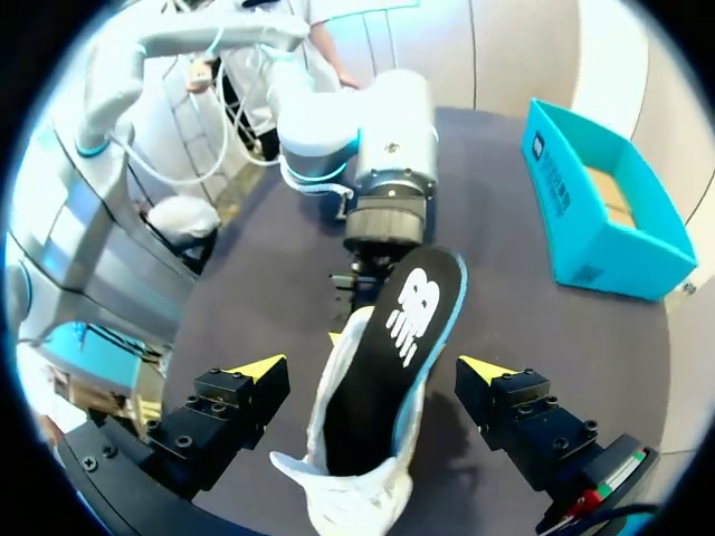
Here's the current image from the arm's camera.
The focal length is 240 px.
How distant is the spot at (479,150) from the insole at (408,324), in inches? 18.6
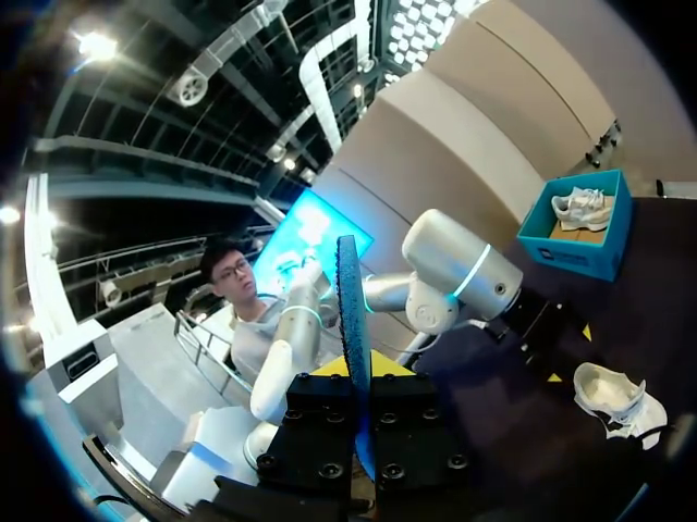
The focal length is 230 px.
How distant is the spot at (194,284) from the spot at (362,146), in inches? 272.8
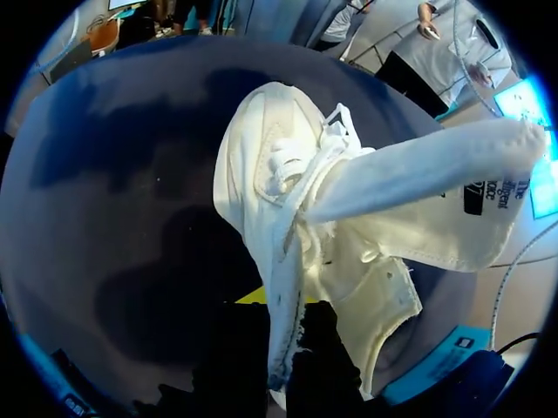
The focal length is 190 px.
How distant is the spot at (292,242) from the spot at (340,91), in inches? 11.2
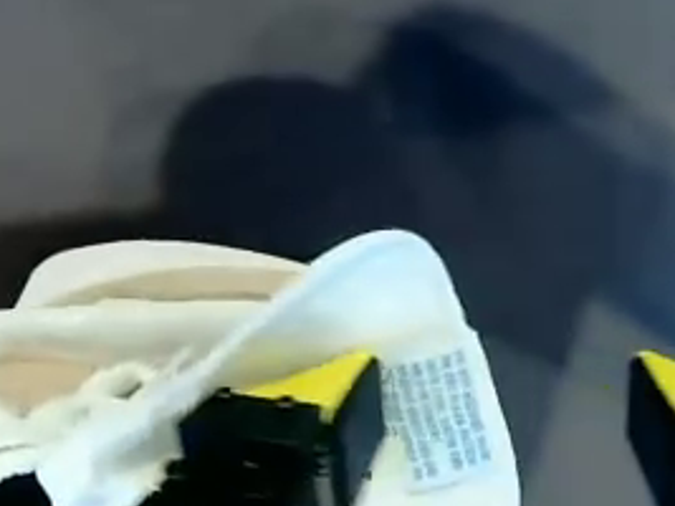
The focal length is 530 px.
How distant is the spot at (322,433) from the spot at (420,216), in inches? 4.0
